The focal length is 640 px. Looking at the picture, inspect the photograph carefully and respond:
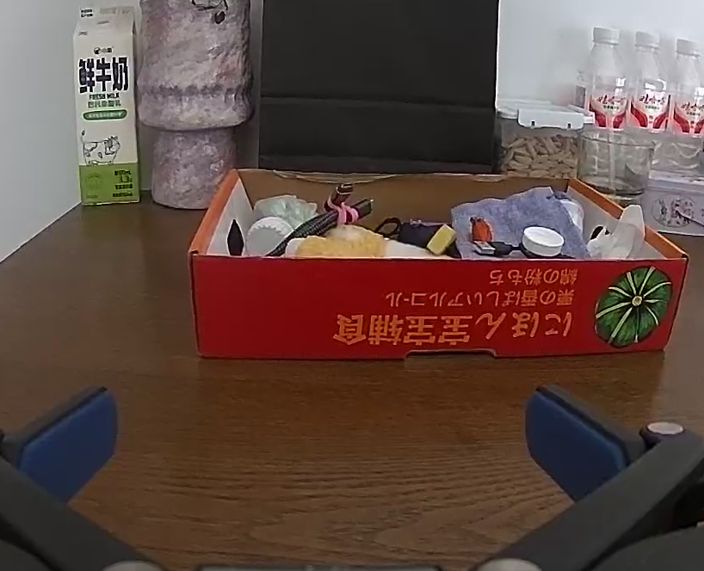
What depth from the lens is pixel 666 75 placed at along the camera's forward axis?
0.723 metres

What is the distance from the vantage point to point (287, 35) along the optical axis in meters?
0.640

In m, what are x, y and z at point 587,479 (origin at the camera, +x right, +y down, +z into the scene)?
(0.042, 0.035, 0.107)

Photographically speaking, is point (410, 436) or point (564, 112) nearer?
point (410, 436)

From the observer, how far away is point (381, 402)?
365mm

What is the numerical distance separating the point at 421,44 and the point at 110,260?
38.2 centimetres

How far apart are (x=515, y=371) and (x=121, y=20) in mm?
567

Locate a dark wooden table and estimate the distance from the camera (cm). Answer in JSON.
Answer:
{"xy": [328, 431], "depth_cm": 33.8}

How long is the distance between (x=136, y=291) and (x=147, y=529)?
0.878 ft

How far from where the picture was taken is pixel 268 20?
2.078 ft

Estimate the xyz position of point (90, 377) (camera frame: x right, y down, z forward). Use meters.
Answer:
(-0.160, 0.059, 0.371)

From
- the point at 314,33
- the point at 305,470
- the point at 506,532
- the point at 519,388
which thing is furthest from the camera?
the point at 314,33

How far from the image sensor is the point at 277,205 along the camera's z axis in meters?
0.533

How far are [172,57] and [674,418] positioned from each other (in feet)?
1.892

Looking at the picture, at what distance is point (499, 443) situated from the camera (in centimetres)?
32.8

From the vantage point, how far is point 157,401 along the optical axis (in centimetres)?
35.4

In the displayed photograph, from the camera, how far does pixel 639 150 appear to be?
25.11 inches

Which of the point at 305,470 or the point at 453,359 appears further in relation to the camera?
the point at 453,359
